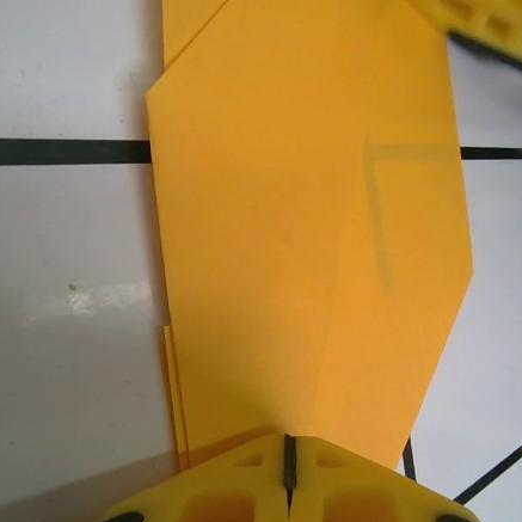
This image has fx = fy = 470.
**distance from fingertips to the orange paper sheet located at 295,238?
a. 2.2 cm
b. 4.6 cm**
b.

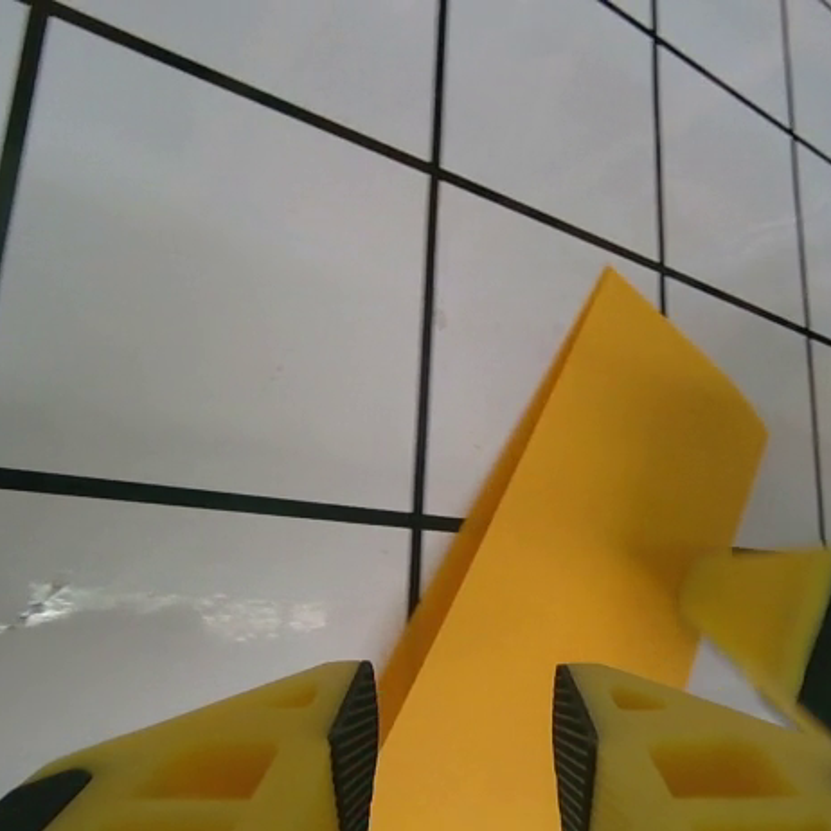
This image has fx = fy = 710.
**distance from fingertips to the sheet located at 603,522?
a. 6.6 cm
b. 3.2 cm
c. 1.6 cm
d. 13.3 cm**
d.

